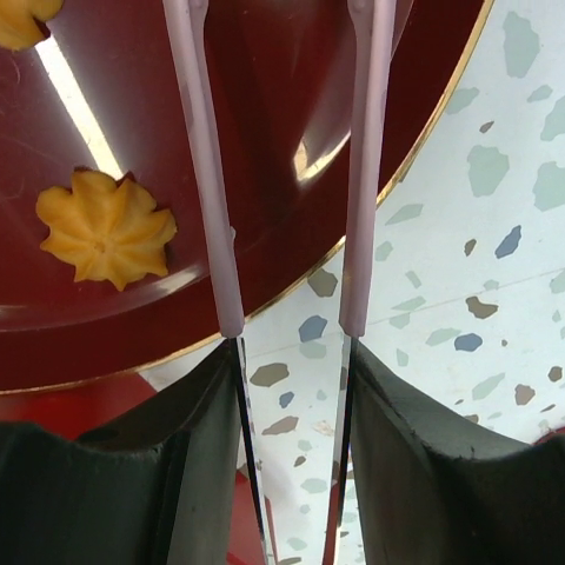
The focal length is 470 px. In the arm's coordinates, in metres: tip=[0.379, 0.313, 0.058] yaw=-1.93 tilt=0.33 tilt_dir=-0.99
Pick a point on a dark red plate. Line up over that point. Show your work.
Dark red plate: at (4, 323)
Going straight down, the gripper lands at: (272, 274)
Gap right in the picture ≈ -0.103 m
Gap up in the picture ≈ -0.010 m
Picture right, in the arm's axes = (cos(yaw), sin(yaw)) = (cos(-1.93), sin(-1.93)) = (-0.352, -0.936)
Picture up, in the arm's axes = (-sin(yaw), cos(yaw)) = (0.936, -0.352)
Move = gap right * picture right + gap up * picture up = -0.103 * (-0.352, -0.936) + (-0.010) * (0.936, -0.352) = (0.027, 0.100) m
Target = tip + move = (0.379, 0.313) + (0.027, 0.100) = (0.406, 0.413) m
Distance to move = sqrt(0.027^2 + 0.100^2) = 0.104 m
Lined up already (within 0.02 m)? 0.104 >= 0.02, so no
